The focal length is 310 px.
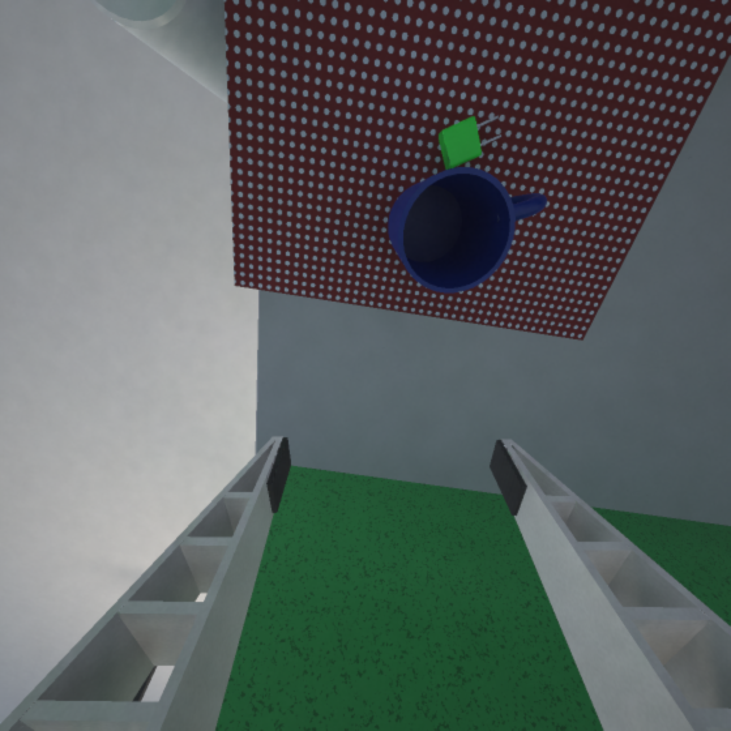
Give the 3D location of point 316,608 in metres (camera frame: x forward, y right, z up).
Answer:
(0.385, -0.061, -0.303)

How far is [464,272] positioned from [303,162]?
6.54 inches

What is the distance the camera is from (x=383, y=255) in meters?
0.29

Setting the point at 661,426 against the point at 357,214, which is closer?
the point at 357,214

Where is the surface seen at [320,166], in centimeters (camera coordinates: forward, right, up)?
(26.3, -3.8, 16.9)

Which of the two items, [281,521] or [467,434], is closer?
[467,434]

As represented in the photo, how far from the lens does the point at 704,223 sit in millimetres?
281

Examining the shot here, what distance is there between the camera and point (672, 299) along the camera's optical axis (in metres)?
0.31

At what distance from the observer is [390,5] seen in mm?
219

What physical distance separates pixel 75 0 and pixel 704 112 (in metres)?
1.14

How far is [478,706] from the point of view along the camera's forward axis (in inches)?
13.09

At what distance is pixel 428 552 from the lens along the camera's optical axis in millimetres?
476

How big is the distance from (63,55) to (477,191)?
1079mm

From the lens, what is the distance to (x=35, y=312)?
0.98 metres

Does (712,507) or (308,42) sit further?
(712,507)

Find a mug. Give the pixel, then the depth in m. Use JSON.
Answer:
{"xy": [457, 227], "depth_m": 0.280}

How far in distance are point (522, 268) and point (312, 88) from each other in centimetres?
23.5

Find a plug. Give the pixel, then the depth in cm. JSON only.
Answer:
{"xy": [462, 142], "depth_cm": 24.0}

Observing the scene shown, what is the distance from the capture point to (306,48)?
22.9 cm
